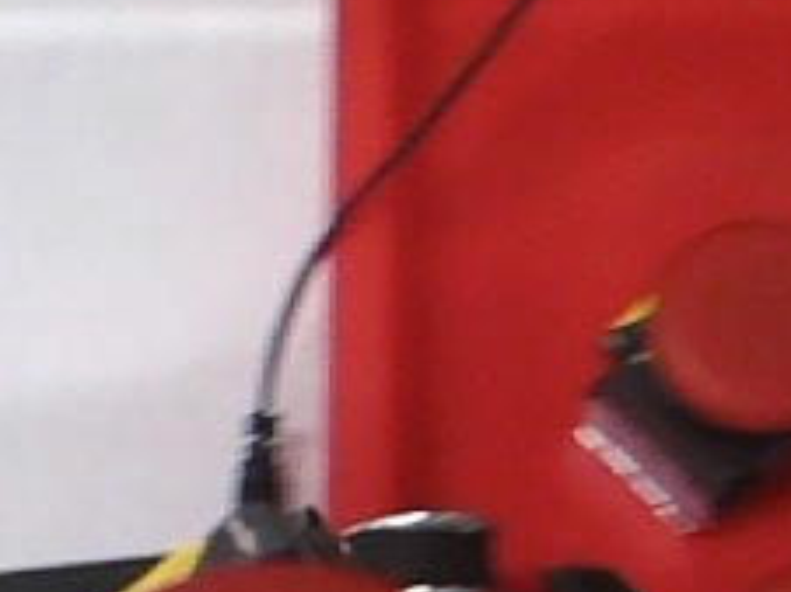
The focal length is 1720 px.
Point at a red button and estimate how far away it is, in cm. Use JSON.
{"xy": [757, 324], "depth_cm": 29.8}
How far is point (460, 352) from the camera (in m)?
0.38
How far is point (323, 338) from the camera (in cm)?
37.4
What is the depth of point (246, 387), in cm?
37.7
